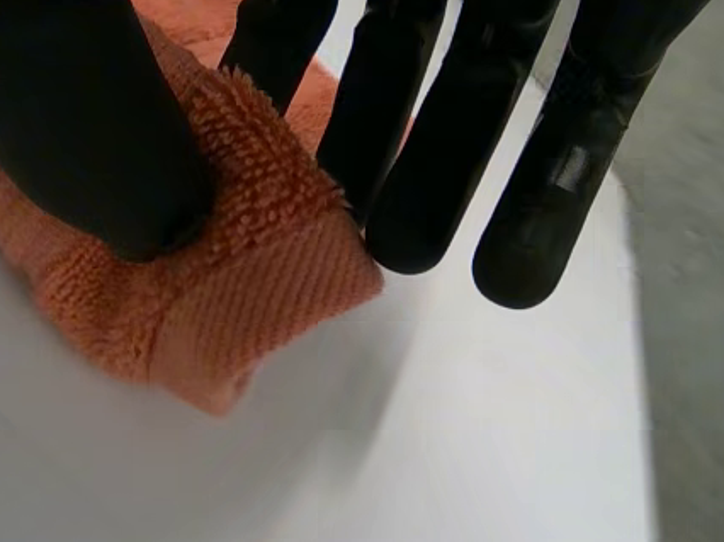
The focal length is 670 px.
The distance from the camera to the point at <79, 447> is 119 mm.
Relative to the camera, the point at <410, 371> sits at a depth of 197 mm.
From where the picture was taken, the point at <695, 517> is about 740 mm away.
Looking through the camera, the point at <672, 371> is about 669 mm away.
